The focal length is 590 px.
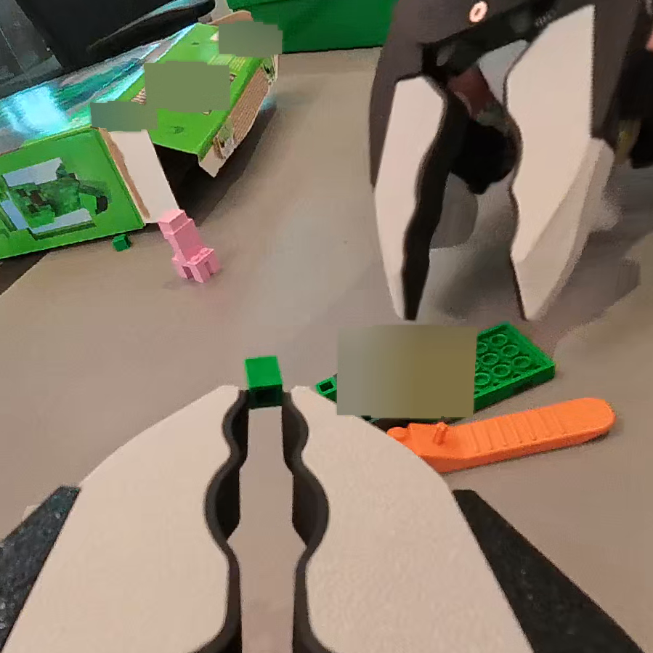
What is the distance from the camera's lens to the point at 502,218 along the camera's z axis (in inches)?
12.69

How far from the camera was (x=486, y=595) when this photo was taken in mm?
75

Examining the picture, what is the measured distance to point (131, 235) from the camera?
0.447 m

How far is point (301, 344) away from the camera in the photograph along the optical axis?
0.283 m

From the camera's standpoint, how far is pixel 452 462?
19.9cm

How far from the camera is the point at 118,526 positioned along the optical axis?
0.264 ft

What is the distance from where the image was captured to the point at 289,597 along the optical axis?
0.176 m

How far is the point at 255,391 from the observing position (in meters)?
0.133

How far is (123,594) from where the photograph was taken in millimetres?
69
